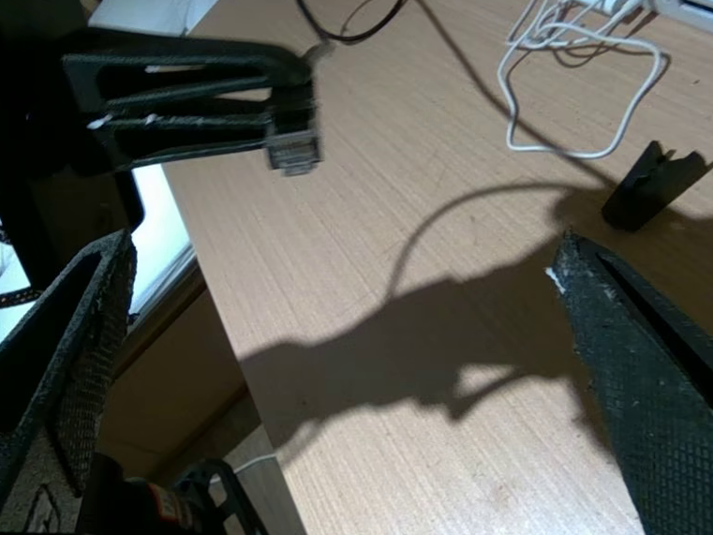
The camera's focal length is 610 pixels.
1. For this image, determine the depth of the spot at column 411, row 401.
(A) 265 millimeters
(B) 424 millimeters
(B) 424 millimeters
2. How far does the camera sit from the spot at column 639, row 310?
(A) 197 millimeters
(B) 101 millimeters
(B) 101 millimeters
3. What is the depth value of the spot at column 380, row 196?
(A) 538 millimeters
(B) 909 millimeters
(A) 538 millimeters
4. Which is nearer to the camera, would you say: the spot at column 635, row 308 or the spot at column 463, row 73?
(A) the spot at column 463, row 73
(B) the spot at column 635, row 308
(B) the spot at column 635, row 308
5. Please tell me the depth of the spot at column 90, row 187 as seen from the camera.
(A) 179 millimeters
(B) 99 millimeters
(A) 179 millimeters
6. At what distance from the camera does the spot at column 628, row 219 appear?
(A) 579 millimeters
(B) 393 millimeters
(B) 393 millimeters
